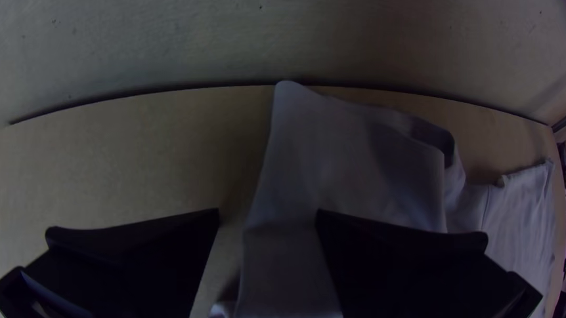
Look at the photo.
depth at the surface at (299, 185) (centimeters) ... 11.6
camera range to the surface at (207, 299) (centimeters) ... 10.0
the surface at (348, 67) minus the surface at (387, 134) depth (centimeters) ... 2.9
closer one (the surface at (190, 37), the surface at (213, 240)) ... surface at (213, 240)
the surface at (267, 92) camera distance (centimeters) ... 14.5
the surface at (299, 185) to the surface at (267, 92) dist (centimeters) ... 6.7
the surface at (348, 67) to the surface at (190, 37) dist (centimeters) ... 11.9
